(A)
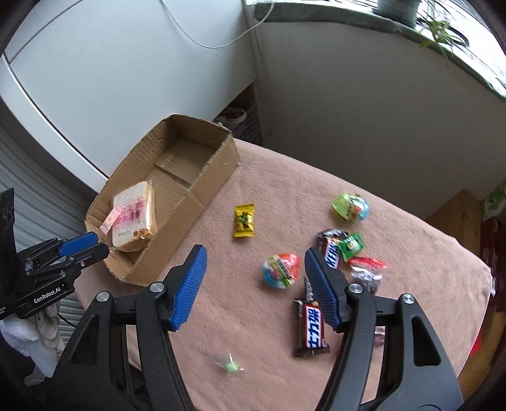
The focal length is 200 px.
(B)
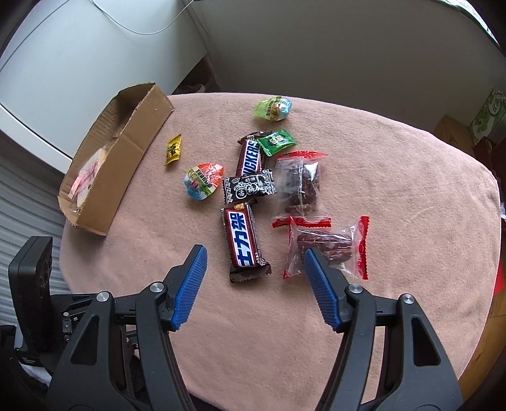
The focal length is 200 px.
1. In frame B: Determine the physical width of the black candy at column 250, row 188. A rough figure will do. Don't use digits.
Two centimetres.
